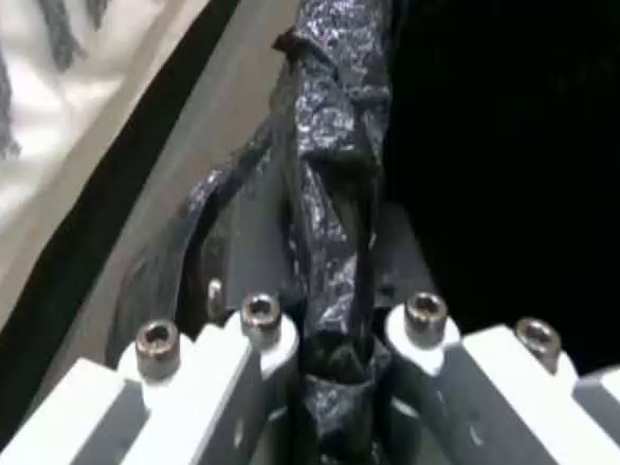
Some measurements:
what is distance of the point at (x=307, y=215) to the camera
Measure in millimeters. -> 100 millimeters
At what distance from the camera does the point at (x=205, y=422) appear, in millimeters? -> 72 millimeters
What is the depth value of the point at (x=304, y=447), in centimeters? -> 9.2 centimeters
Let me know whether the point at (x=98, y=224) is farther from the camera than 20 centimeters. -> yes
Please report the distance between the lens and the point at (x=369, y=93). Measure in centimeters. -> 11.2 centimeters
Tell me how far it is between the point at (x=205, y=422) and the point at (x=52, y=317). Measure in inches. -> 15.0 inches
